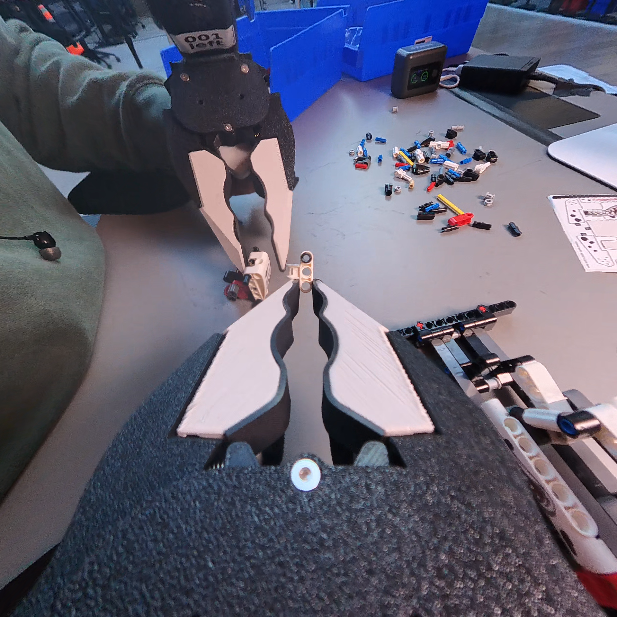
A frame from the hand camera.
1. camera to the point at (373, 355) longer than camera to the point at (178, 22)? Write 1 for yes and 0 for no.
0
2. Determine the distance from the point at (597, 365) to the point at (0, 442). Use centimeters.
39.2 cm
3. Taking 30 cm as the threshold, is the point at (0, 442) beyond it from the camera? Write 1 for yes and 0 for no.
0
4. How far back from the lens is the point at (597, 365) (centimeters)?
17.2 cm
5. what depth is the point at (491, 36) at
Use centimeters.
286.8 cm
